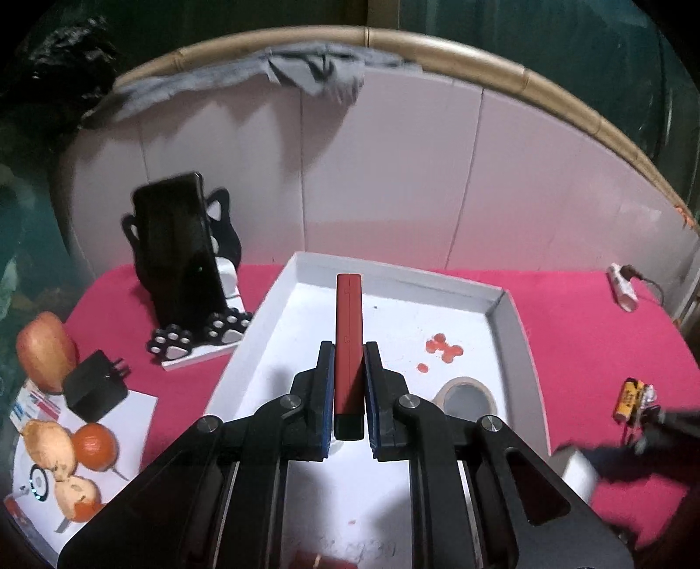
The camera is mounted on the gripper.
Q1. How much distance separates the camera from the shallow white rectangular tray at (520, 332)? A rough figure will do.
A1. Approx. 227 mm.

Q2. How much distance separates the camera from the long dark-red rectangular bar at (348, 346)? A rough figure will do.
A2. Approx. 111 mm.

Q3. How much distance separates the camera from the point at (558, 205)? A rough figure will do.
A3. Approx. 299 mm.

Q4. How much distance separates the camera from the point at (203, 267)? A rough figure will do.
A4. Approx. 216 mm.

Q5. How much distance separates the camera from the point at (387, 243)? A rough figure will do.
A5. Approx. 330 mm.

Q6. How much distance separates the camera from the point at (253, 193)? A rough figure will do.
A6. Approx. 275 mm.

Q7. Tell me if the point at (344, 262) is nearer to the camera than 130 mm.
A7. No.

